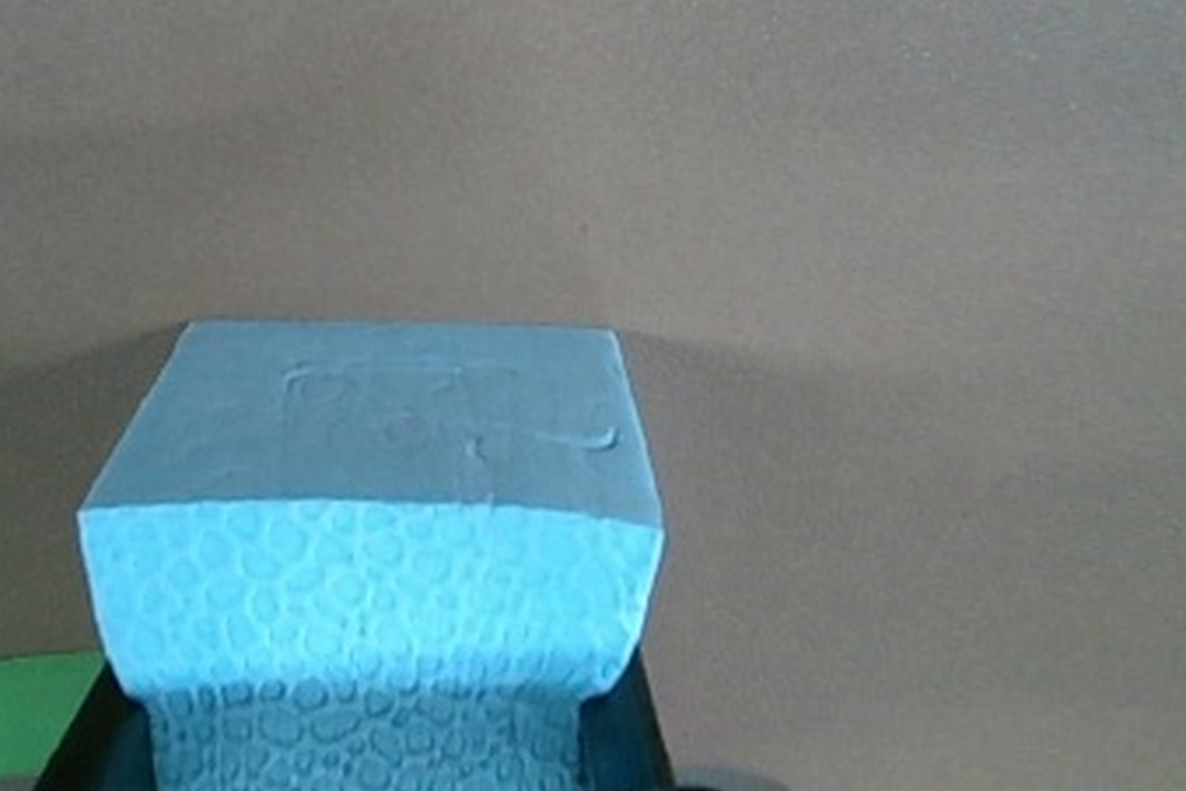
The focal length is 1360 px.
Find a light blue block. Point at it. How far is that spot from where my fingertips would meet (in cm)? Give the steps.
Where the fingertips would meet: at (373, 701), depth ≈ 16.4 cm
Light blue block: at (372, 544), depth ≈ 13.5 cm
Forward = object depth - fingertip depth = 13.5 - 16.4 = -2.9 cm
Right of the fingertips ≈ 0.2 cm
Down from the fingertips ≈ -2.6 cm
Straight-line distance = √(forward² + right² + down²) = √((-2.9)² + 0.2² + (-2.6)²) = 3.9 cm
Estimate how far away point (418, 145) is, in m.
0.185
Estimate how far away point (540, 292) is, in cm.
19.0
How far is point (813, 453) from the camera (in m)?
0.196
